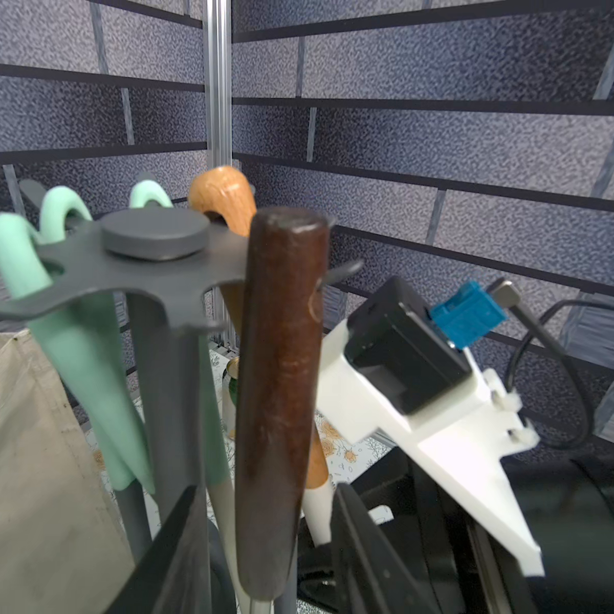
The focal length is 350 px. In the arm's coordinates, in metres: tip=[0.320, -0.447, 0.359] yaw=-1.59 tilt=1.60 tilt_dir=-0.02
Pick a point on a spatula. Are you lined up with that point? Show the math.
Spatula: at (281, 346)
Going straight down, the gripper lands at: (262, 500)
Error right in the image ≈ 0.004 m
Error up in the image ≈ 0.000 m
Image right, in the arm's axes = (cos(yaw), sin(yaw)) = (cos(-1.59), sin(-1.59)) = (-0.019, -1.000)
Image up, in the arm's axes = (-sin(yaw), cos(yaw)) = (1.000, -0.019)
Move = error right × image right + error up × image up = 0.004 × (-0.019, -1.000) + 0.000 × (1.000, -0.019) = (0.000, -0.004) m
Goal = tip + move = (0.320, -0.447) + (0.000, -0.004) = (0.320, -0.451) m
Length of the move = √(0.000² + (-0.004)²) = 0.004 m
Lined up (within 0.02 m)? 0.004 < 0.02, so yes
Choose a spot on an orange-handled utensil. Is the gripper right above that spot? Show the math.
Orange-handled utensil: at (222, 202)
Going straight down, the gripper lands at: (262, 500)
Error right in the image ≈ -0.013 m
Error up in the image ≈ 0.045 m
Image right, in the arm's axes = (cos(yaw), sin(yaw)) = (cos(-1.59), sin(-1.59)) = (-0.019, -1.000)
Image up, in the arm's axes = (-sin(yaw), cos(yaw)) = (1.000, -0.019)
Move = error right × image right + error up × image up = -0.013 × (-0.019, -1.000) + 0.045 × (1.000, -0.019) = (0.045, 0.012) m
Goal = tip + move = (0.320, -0.447) + (0.045, 0.012) = (0.365, -0.435) m
Length of the move = √(0.045² + 0.012²) = 0.047 m
Lined up (within 0.02 m)? 0.047 ≥ 0.02, so no
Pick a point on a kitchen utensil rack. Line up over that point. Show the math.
Kitchen utensil rack: at (156, 239)
Going straight down, the gripper lands at: (262, 500)
Error right in the image ≈ -0.024 m
Error up in the image ≈ 0.012 m
Image right, in the arm's axes = (cos(yaw), sin(yaw)) = (cos(-1.59), sin(-1.59)) = (-0.019, -1.000)
Image up, in the arm's axes = (-sin(yaw), cos(yaw)) = (1.000, -0.019)
Move = error right × image right + error up × image up = -0.024 × (-0.019, -1.000) + 0.012 × (1.000, -0.019) = (0.012, 0.024) m
Goal = tip + move = (0.320, -0.447) + (0.012, 0.024) = (0.332, -0.423) m
Length of the move = √(0.012² + 0.024²) = 0.027 m
Lined up to begin with (within 0.02 m)? 0.027 ≥ 0.02, so no
